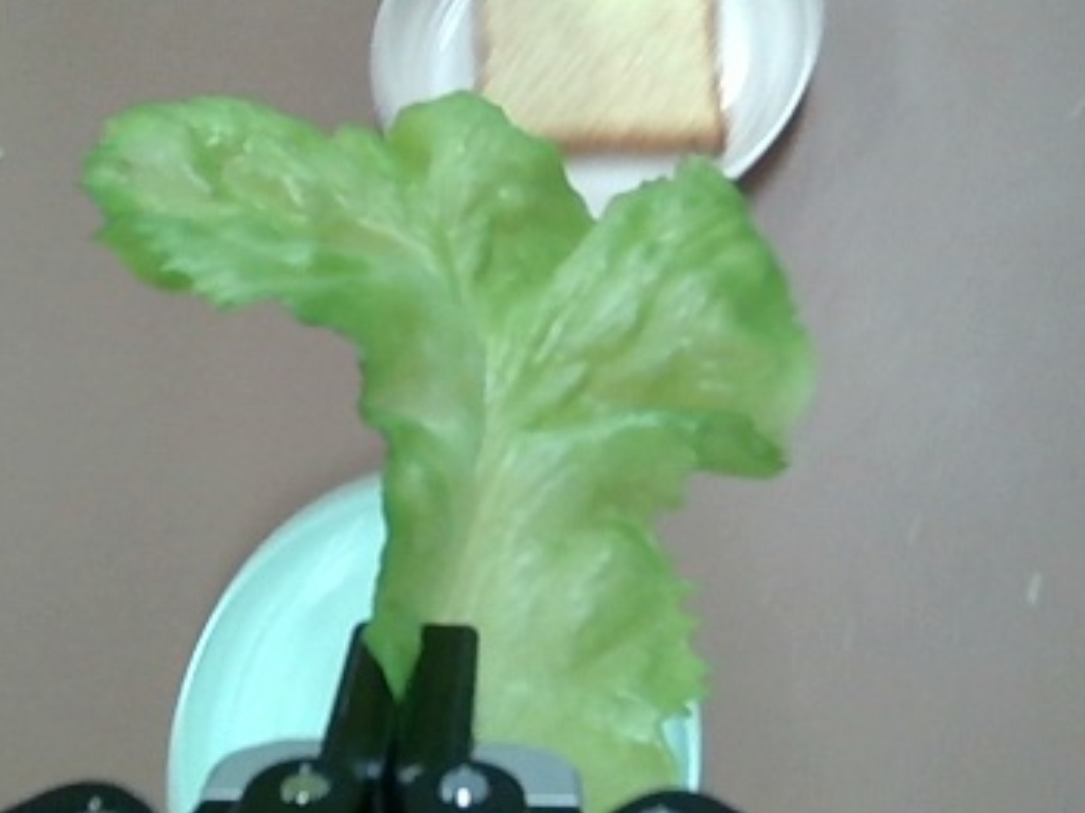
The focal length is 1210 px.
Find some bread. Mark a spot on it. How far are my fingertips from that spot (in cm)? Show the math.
Where the fingertips would meet: at (421, 699), depth ≈ 16.4 cm
Bread: at (593, 14), depth ≈ 54.5 cm
Ahead = object depth − fingertip depth = 54.5 − 16.4 = 38.1 cm
Right of the fingertips ≈ 5.3 cm
Down from the fingertips ≈ -17.1 cm
Total distance = √(ahead² + right² + down²) = √(38.1² + 5.3² + (-17.1)²) = 42.1 cm
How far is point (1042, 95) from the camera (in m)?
0.514
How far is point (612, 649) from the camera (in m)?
0.172
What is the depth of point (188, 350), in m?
0.547
